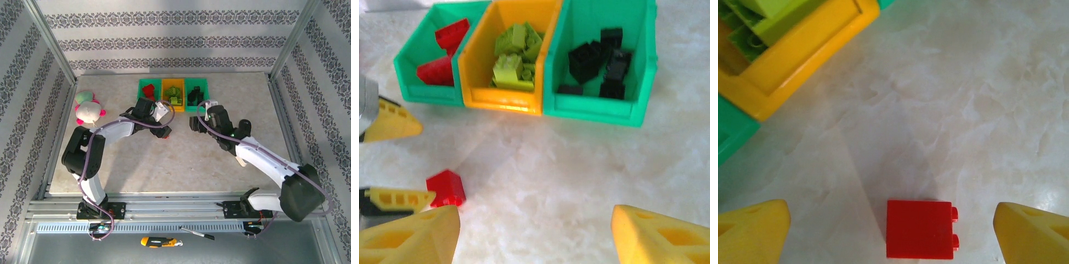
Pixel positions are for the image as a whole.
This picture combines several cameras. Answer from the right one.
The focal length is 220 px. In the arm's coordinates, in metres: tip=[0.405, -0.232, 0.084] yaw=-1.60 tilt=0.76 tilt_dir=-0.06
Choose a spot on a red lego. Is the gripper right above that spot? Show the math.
Red lego: pixel (920, 228)
Where the gripper would land: (889, 209)
Offset right in the image ≈ 0.018 m
Offset up in the image ≈ -0.010 m
Image right, in the arm's axes = (cos(yaw), sin(yaw)) = (cos(-1.60), sin(-1.60)) = (-0.029, -1.000)
Image up, in the arm's axes = (-sin(yaw), cos(yaw)) = (1.000, -0.029)
Move = offset right × image right + offset up × image up = 0.018 × (-0.029, -1.000) + (-0.010) × (1.000, -0.029) = (-0.011, -0.018) m
Target = tip + move = (0.405, -0.232) + (-0.011, -0.018) = (0.394, -0.250) m
Distance to move = √((-0.011)² + (-0.018)²) = 0.021 m
Lined up (within 0.02 m)? 0.021 ≥ 0.02, so no
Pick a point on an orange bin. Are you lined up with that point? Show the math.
Orange bin: pixel (801, 55)
Where the gripper would land: (889, 209)
Offset right in the image ≈ -0.061 m
Offset up in the image ≈ 0.097 m
Image right, in the arm's axes = (cos(yaw), sin(yaw)) = (cos(-1.60), sin(-1.60)) = (-0.029, -1.000)
Image up, in the arm's axes = (-sin(yaw), cos(yaw)) = (1.000, -0.029)
Move = offset right × image right + offset up × image up = -0.061 × (-0.029, -1.000) + 0.097 × (1.000, -0.029) = (0.099, 0.058) m
Target = tip + move = (0.405, -0.232) + (0.099, 0.058) = (0.504, -0.174) m
Distance to move = √(0.099² + 0.058²) = 0.115 m
Lined up (within 0.02 m)? 0.115 ≥ 0.02, so no
